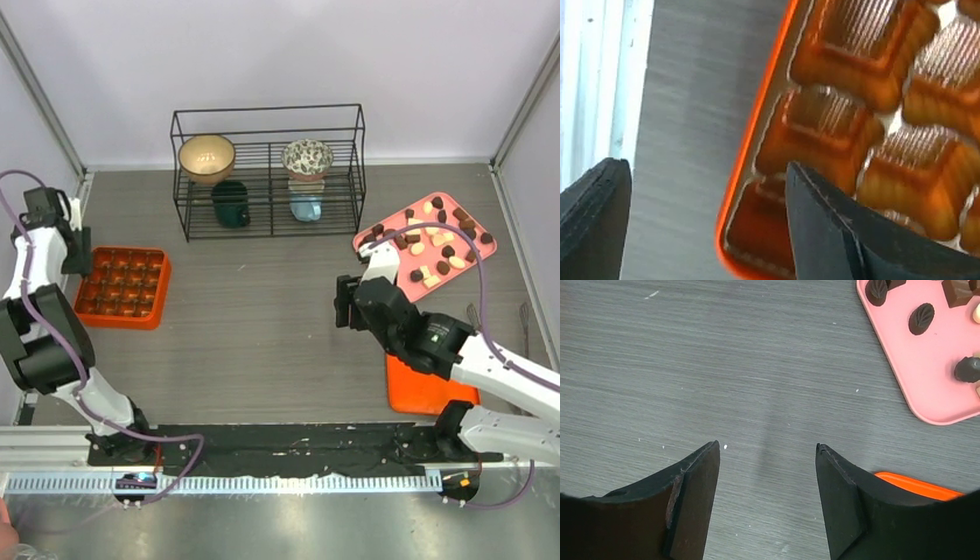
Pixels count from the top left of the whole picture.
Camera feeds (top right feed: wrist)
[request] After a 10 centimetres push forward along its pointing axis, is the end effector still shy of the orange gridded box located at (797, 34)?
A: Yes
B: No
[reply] B
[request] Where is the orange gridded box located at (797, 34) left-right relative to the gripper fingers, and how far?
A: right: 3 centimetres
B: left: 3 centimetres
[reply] A
